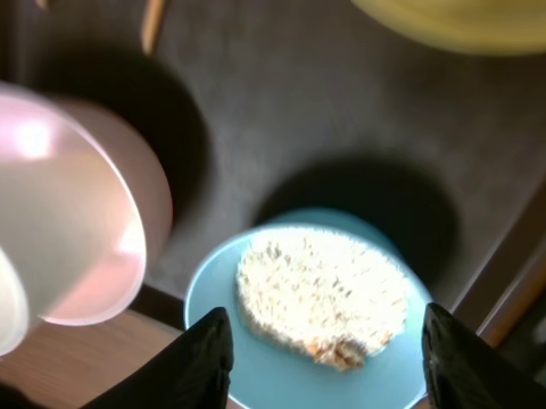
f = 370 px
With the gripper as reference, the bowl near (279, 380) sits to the left.
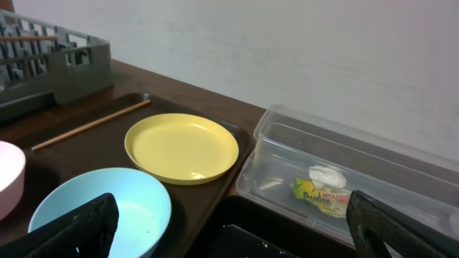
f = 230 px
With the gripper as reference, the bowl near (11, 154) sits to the left.
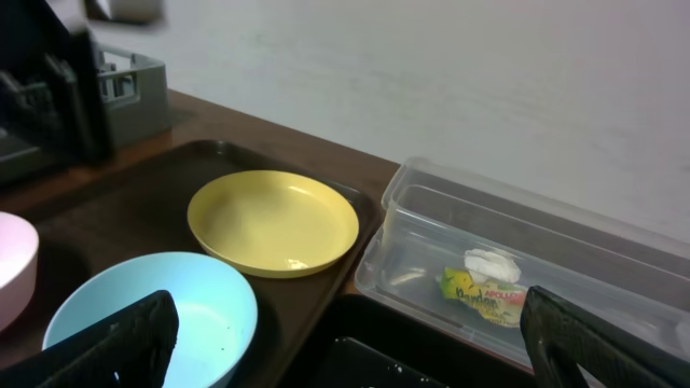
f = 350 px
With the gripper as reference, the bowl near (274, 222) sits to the left.
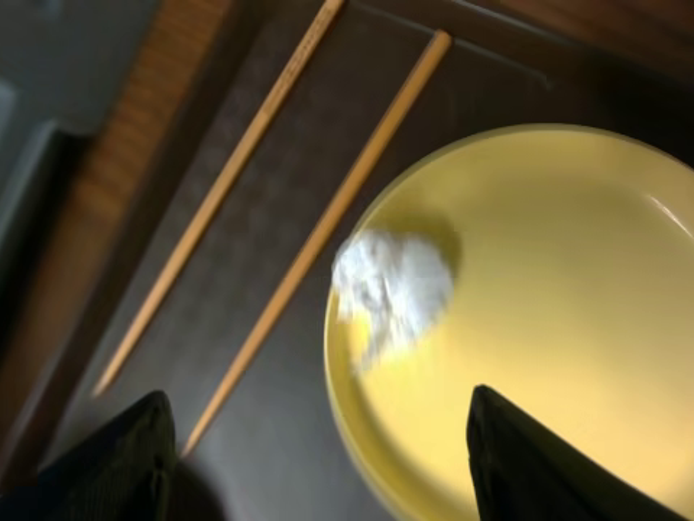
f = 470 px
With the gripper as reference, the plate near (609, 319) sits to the right.
